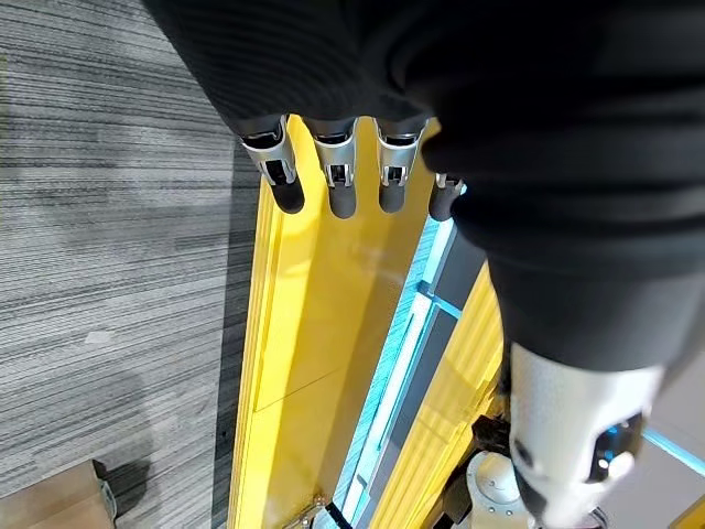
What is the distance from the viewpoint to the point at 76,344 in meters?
0.57

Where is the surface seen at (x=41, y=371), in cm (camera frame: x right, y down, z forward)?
(-50.9, 13.7, 55.4)

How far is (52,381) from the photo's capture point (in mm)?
573

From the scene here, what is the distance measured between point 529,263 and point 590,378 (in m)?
0.03

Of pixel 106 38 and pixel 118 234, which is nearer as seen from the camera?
pixel 106 38

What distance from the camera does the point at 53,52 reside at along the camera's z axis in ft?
1.27

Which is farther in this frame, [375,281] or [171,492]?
[171,492]

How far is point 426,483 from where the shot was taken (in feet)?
1.28

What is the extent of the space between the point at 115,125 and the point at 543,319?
579 millimetres

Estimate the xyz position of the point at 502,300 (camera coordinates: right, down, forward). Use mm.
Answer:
(30, 3, 73)

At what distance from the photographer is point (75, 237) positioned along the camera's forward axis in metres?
0.50

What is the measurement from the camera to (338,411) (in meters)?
0.98

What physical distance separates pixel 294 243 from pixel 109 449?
23.48 inches

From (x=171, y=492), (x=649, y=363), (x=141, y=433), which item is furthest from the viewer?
(x=171, y=492)

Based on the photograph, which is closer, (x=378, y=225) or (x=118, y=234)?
(x=118, y=234)

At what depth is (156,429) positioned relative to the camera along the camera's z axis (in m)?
0.78

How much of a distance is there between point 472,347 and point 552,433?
0.25 m

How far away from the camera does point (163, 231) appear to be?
1.898 feet

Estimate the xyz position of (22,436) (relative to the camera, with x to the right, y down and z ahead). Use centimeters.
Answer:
(-56.7, 25.3, 58.0)

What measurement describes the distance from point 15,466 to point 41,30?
2.210 ft

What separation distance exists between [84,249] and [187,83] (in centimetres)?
28.3

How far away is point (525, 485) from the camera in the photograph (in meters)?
0.09

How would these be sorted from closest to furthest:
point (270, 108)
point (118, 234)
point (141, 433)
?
point (270, 108)
point (118, 234)
point (141, 433)
